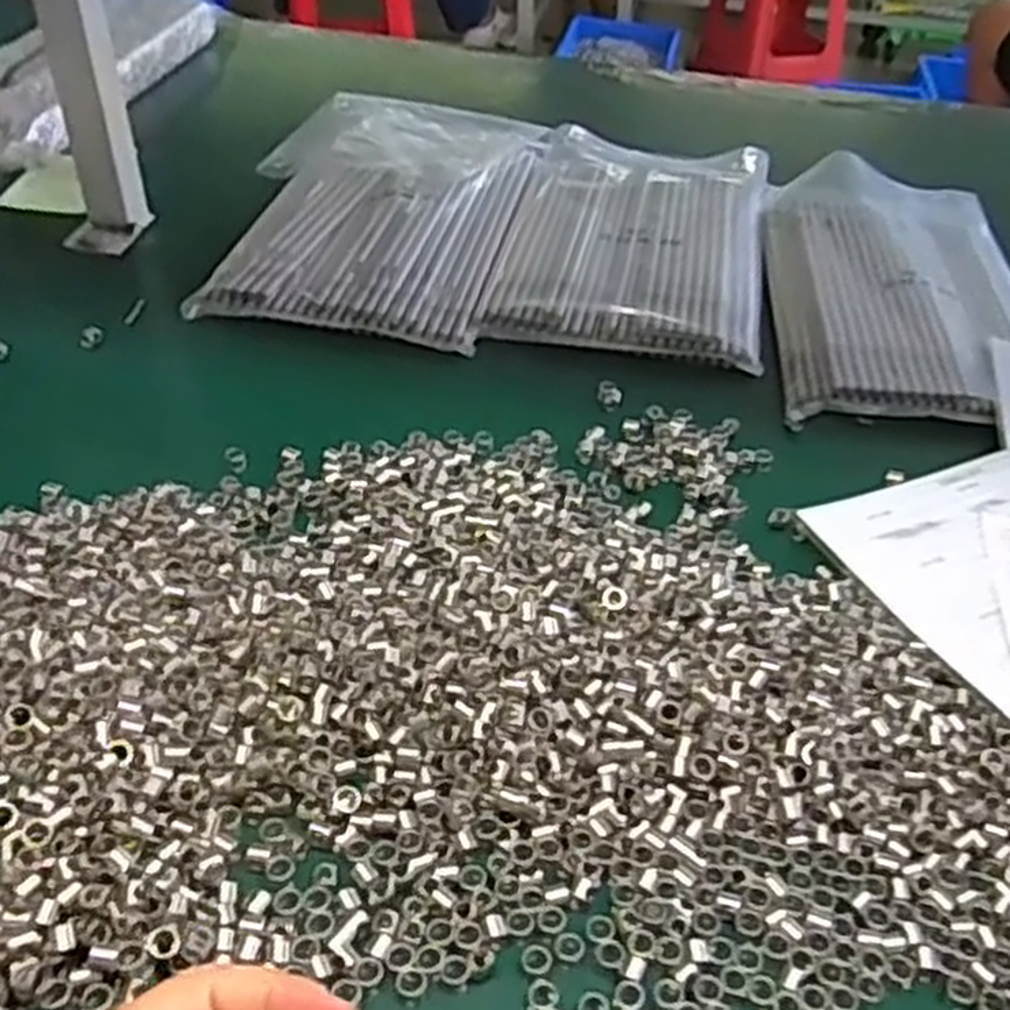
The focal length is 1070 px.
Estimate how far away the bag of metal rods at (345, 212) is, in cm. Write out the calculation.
Edges: (180, 305), (474, 344)
Actual span ≈ 21.6 cm
Span in the image = sqrt((474 - 180)^2 + (344 - 305)^2) = 297 px
Distance = focal length * actual span / span in the image = 1070 * 21.6 / 297 = 77.8 cm
